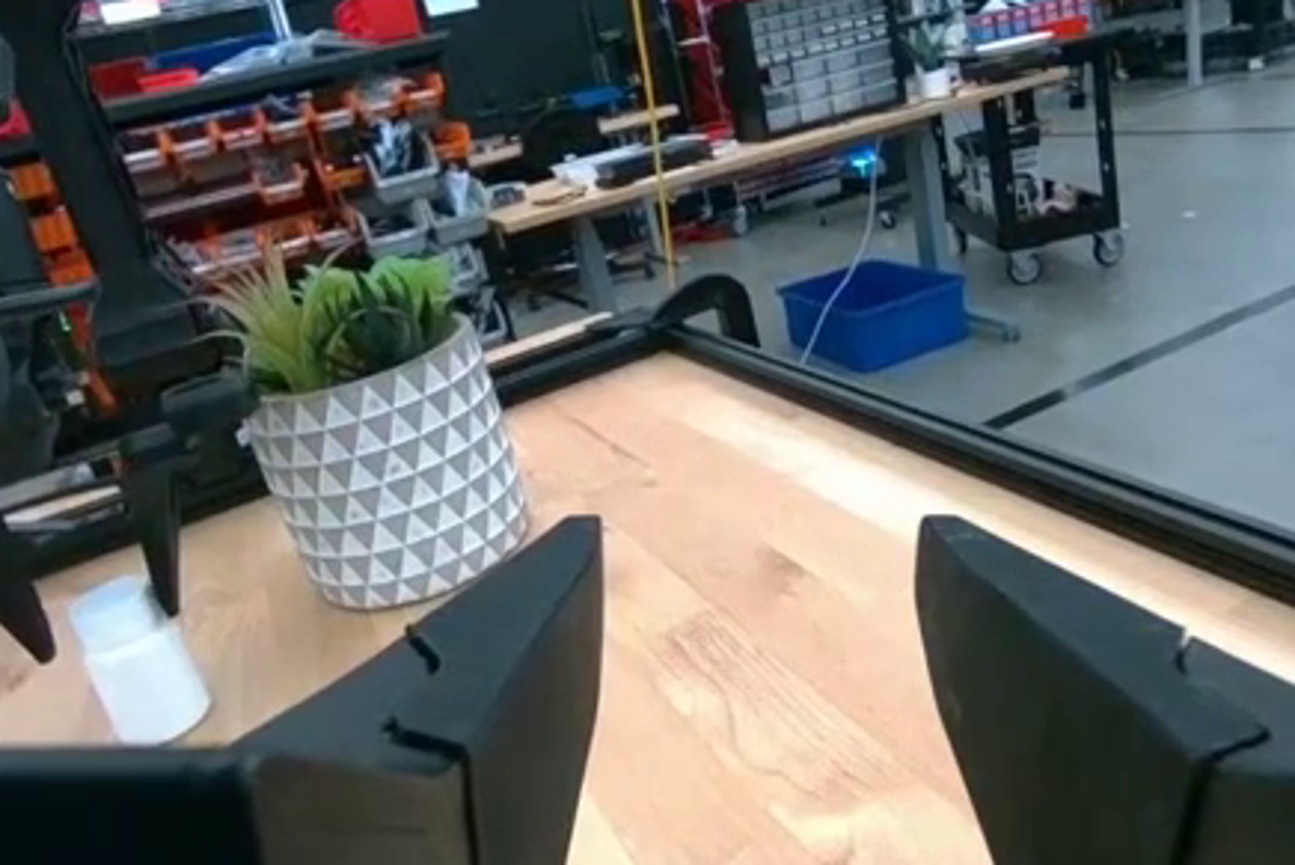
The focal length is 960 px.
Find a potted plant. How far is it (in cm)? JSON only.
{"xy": [378, 438], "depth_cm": 46.9}
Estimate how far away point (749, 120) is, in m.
2.561
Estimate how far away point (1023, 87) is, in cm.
270.8
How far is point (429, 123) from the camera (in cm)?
216.6
